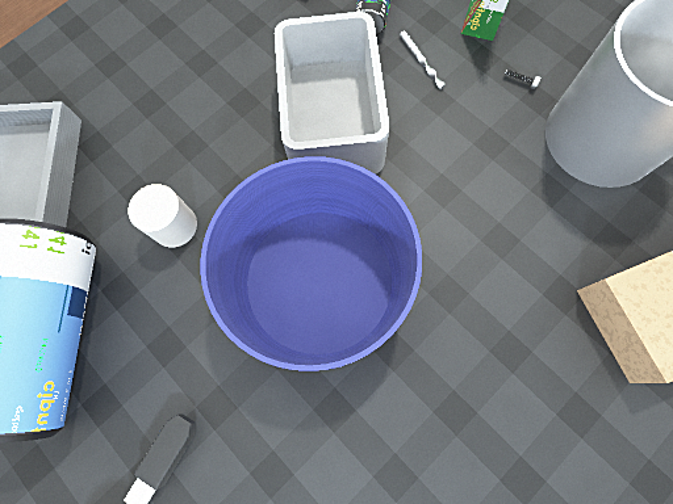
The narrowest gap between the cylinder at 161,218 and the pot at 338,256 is 0.037 m.
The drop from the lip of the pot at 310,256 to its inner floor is 0.060 m.
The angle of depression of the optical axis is 73 degrees.
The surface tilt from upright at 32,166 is 90 degrees.
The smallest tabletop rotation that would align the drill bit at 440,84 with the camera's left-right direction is 61 degrees.
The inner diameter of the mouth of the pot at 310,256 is 0.117 m.
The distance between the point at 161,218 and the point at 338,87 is 0.166 m.
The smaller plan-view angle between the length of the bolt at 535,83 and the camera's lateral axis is 28 degrees.
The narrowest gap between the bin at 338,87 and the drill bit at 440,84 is 0.033 m.
